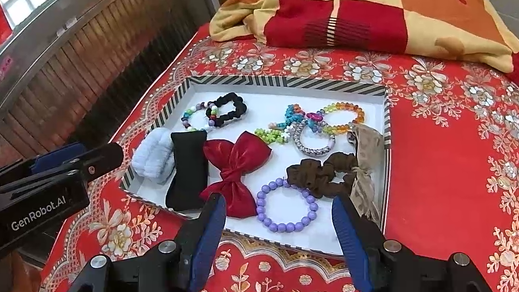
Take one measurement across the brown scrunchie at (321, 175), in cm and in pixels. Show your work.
Actual span ≈ 7.5 cm
Edge pixels: (287, 177), (354, 173)
Span in the image = √((354 − 287)² + (177 − 173)²) = 67 px
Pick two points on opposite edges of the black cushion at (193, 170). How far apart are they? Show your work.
Actual span ≈ 4.2 cm
Edge pixels: (175, 169), (208, 172)
Span in the image = √((208 − 175)² + (172 − 169)²) = 33 px
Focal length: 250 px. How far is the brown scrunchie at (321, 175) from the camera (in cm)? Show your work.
Distance from the camera = focal length × actual span ÷ span in the image = 250 × 7.5 ÷ 67 = 28.0 cm
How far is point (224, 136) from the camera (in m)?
0.353
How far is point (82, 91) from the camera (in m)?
0.422
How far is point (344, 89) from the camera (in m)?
0.336
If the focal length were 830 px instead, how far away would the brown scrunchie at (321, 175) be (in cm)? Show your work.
Distance from the camera = focal length × actual span ÷ span in the image = 830 × 7.5 ÷ 67 = 92.9 cm
